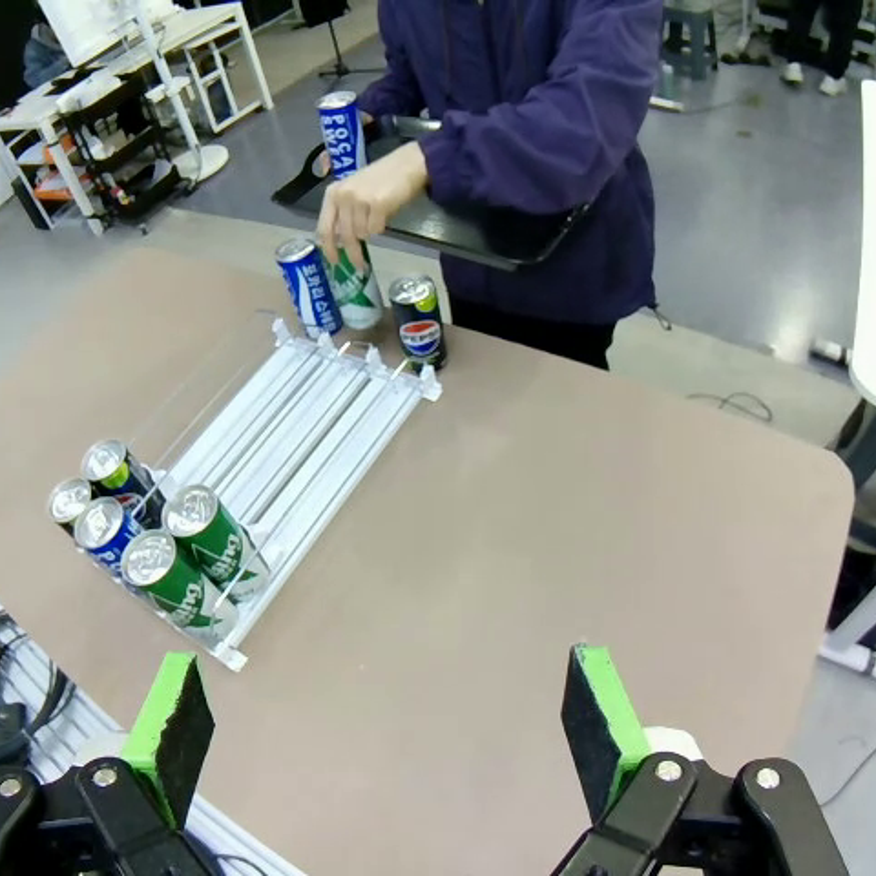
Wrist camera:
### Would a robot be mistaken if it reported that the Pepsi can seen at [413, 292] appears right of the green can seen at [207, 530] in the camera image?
no

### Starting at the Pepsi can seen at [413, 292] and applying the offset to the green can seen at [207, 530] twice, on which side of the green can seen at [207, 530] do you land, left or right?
left

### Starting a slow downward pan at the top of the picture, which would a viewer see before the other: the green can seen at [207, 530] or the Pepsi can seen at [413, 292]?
the Pepsi can

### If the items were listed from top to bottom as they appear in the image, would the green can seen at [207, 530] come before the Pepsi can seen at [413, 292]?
no

